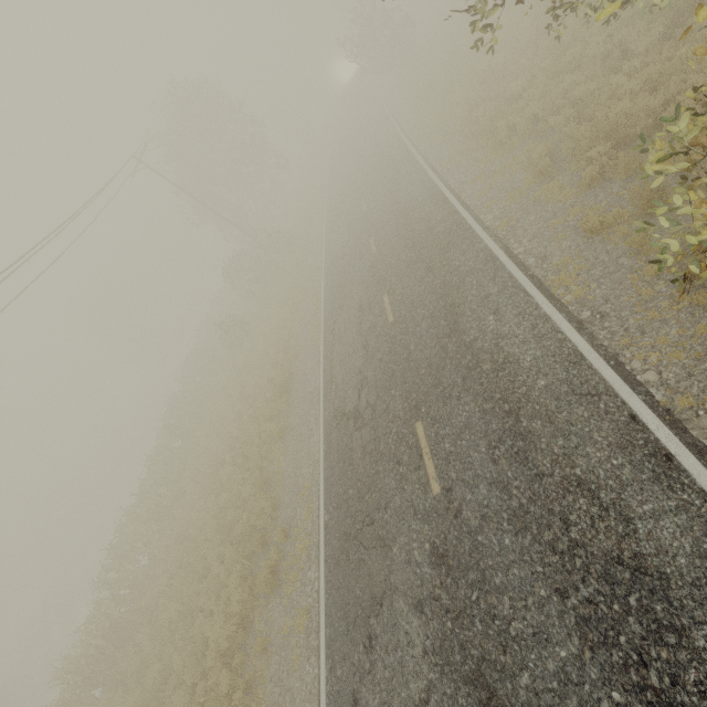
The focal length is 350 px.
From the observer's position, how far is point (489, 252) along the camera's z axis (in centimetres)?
963

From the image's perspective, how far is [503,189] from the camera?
36.0ft

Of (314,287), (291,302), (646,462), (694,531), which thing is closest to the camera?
(694,531)

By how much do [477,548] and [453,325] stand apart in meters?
5.15

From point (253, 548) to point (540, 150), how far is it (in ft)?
46.1

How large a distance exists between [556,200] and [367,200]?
1248 centimetres

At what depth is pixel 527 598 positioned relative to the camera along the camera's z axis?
4.98m

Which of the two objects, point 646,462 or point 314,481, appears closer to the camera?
point 646,462

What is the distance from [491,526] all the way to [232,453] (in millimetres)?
12982

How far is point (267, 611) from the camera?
923 cm

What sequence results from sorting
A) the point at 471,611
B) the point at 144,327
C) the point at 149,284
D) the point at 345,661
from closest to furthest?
the point at 471,611, the point at 345,661, the point at 144,327, the point at 149,284

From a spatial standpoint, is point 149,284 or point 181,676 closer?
point 181,676

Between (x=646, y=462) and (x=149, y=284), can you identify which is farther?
(x=149, y=284)

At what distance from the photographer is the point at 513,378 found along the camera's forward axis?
23.0 feet

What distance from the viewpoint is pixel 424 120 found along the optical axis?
20.2 metres

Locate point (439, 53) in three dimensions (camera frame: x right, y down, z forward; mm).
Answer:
(5877, -20588, 24266)

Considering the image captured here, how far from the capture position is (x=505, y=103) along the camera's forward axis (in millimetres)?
13727

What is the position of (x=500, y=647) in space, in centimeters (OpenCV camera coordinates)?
(205, 409, 491)

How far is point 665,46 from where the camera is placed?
8797 millimetres

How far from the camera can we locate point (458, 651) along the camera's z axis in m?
5.27
